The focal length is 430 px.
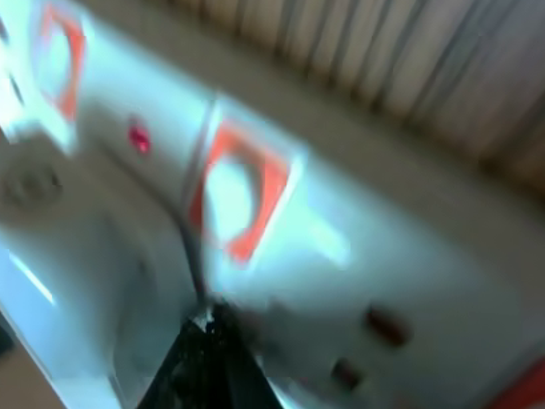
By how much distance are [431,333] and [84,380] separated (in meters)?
0.058

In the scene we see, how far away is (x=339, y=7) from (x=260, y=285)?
1.92 inches

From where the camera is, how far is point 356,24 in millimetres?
69

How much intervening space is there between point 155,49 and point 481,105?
0.055 meters

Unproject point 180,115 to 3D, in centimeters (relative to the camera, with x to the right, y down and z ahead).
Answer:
(-1.6, -1.6, 7.4)

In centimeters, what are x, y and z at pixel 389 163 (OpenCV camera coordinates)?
(1.7, -0.6, 6.7)

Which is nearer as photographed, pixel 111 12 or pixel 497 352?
pixel 497 352

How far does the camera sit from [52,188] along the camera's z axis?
0.069 m

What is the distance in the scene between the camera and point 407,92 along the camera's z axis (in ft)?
0.230

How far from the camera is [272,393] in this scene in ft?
0.216

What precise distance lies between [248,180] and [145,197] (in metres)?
0.023

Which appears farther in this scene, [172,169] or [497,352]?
[172,169]

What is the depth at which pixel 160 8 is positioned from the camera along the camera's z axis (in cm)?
9.0

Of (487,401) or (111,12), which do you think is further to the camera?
(111,12)

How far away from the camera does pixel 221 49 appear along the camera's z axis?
0.082 metres

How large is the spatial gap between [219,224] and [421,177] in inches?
1.34

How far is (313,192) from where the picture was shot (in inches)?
2.55

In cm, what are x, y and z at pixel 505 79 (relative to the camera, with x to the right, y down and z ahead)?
(3.1, -1.7, 6.1)

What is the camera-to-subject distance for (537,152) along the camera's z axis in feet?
0.208

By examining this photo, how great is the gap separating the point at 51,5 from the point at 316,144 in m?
0.068

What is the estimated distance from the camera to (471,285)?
5.7 cm
